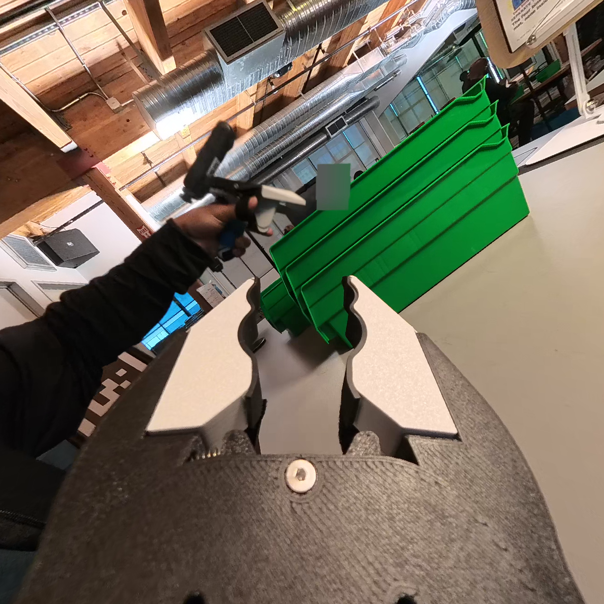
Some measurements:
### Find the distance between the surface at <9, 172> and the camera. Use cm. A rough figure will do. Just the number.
248

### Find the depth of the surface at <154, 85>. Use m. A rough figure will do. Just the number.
2.20

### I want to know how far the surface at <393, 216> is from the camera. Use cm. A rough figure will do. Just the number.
27

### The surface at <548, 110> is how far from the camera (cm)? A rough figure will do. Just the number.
318

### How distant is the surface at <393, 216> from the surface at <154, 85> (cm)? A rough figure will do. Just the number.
297

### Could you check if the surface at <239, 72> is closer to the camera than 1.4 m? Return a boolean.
false

